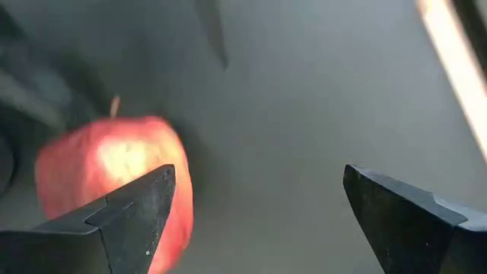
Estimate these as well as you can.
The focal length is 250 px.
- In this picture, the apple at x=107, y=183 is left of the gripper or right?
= left
